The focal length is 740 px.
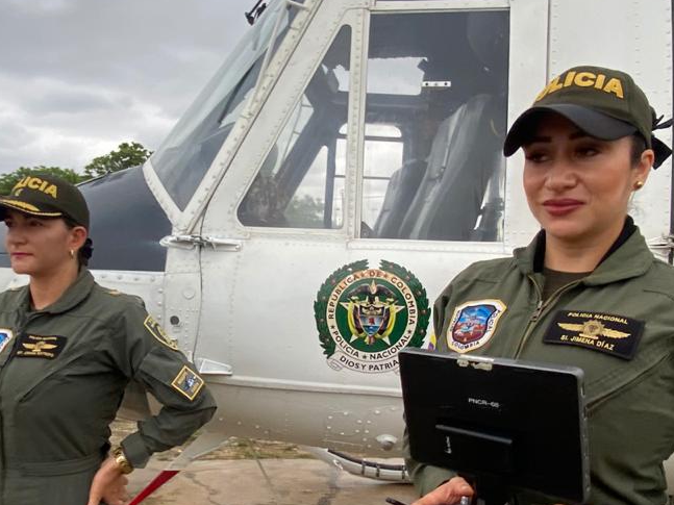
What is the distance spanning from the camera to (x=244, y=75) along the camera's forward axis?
121 inches

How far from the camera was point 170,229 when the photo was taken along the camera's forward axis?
2.87 meters

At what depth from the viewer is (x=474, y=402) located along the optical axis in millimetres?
1224

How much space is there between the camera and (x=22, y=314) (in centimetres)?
225

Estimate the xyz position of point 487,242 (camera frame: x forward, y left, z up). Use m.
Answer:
(2.73, -0.54, 0.03)

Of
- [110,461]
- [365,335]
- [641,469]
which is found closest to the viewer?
[641,469]

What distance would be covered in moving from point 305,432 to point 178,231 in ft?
3.01

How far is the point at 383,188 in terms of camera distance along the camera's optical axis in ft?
9.32

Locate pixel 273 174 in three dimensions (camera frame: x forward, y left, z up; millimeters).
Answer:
(2895, 251, 304)

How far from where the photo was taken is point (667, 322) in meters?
1.29

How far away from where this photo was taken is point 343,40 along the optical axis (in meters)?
2.91

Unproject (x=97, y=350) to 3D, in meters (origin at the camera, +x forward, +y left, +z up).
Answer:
(2.14, 0.71, -0.29)

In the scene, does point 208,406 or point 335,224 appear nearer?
point 208,406

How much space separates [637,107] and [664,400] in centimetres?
51

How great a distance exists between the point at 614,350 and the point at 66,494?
1.59 m

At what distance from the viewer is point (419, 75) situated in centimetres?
290

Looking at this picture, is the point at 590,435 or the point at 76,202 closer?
the point at 590,435

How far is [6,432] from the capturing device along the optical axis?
2.07m

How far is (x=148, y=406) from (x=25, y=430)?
67 cm

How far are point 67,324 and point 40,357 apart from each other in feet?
0.42

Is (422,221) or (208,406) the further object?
(422,221)

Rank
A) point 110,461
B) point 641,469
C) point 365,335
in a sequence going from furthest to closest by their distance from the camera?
point 365,335 → point 110,461 → point 641,469

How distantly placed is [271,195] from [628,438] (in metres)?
1.85
